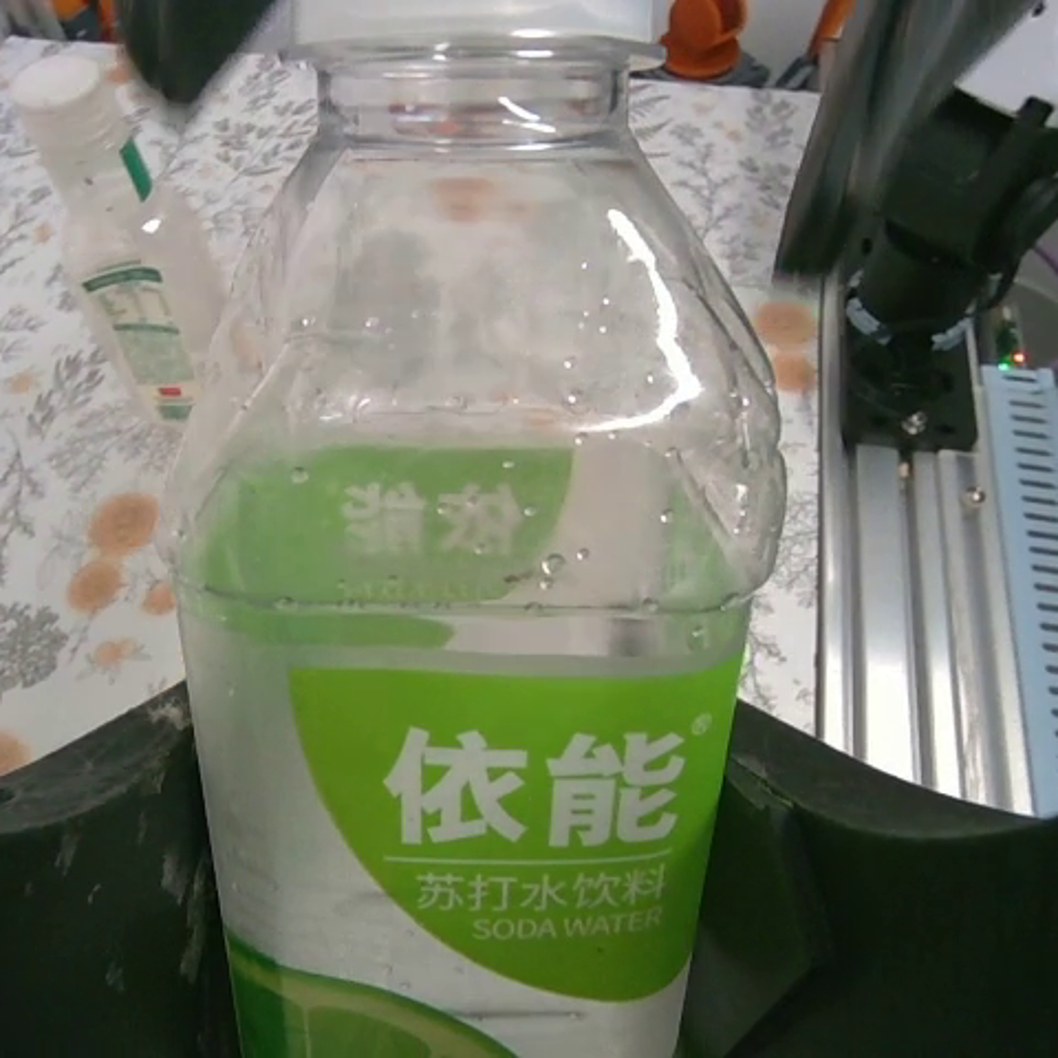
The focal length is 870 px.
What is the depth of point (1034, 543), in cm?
44.1
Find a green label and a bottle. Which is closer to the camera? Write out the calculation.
Green label: pixel (530, 814), depth ~ 7.1 cm
Bottle: pixel (137, 263), depth ~ 41.4 cm
Comparison: 7.1 < 41.4
Closer to the camera: green label
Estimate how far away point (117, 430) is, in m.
0.517
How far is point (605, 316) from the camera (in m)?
0.066
